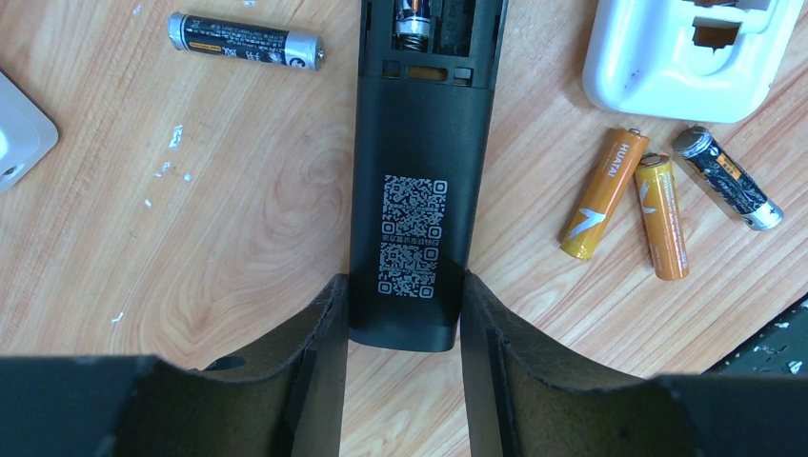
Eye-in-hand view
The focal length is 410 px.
How far does the wooden table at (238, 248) lie from the point of view of this shot? Measure in cm. Number only. Answer: 14.8
What's the span of the dark grey battery along its longest direction? Measure in cm. Number only. Answer: 4.4
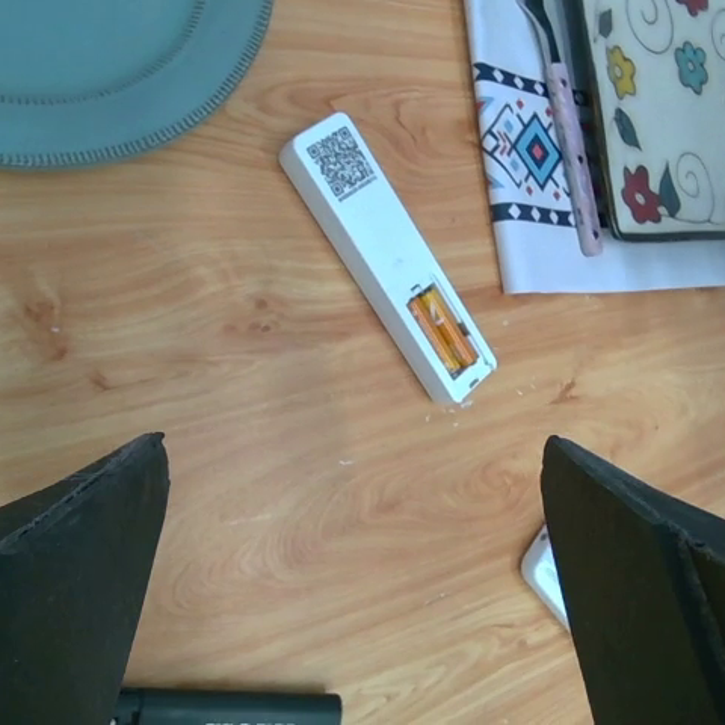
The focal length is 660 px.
How far does the slim white remote lie from the point of view of this shot? Measure in cm. Number only. Answer: 31.1
What's the span of the slim white remote along its longest direction? Measure in cm. Number only. Answer: 14.9
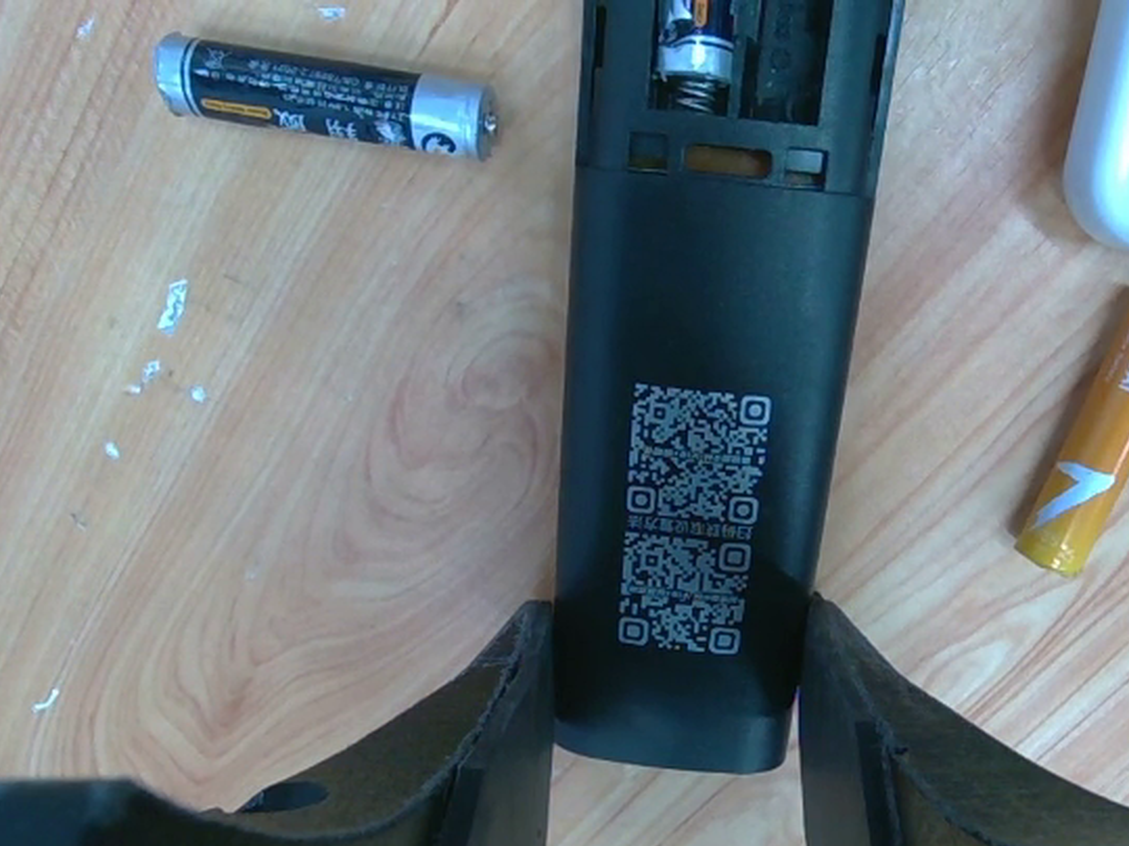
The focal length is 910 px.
How far does the wooden table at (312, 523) lie from the point of view of this shot? Measure in cm. Number only. Answer: 14.7
What's the span of the loose dark battery along its longest direction? Measure in cm. Number only. Answer: 4.4
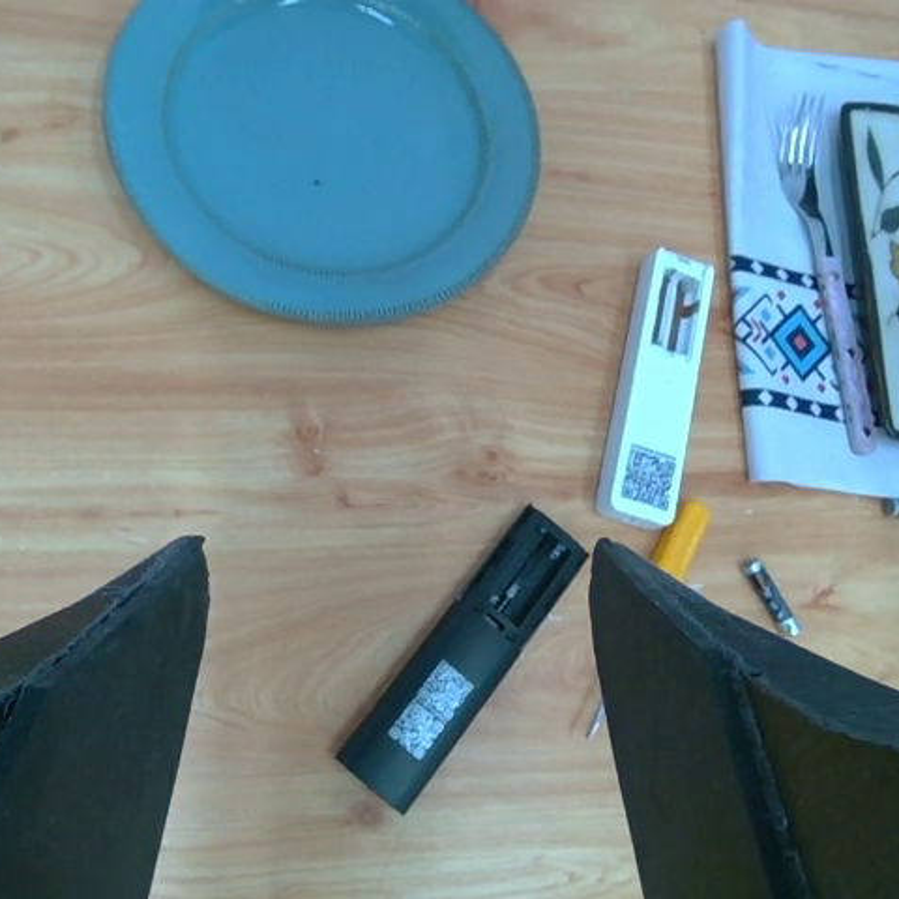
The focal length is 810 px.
How far does the orange-handled screwdriver lie from the point of view of this shot? Measure in cm. Number only. Answer: 40.7
What's the span of the black remote control along its longest direction? Measure in cm. Number only. Answer: 14.8
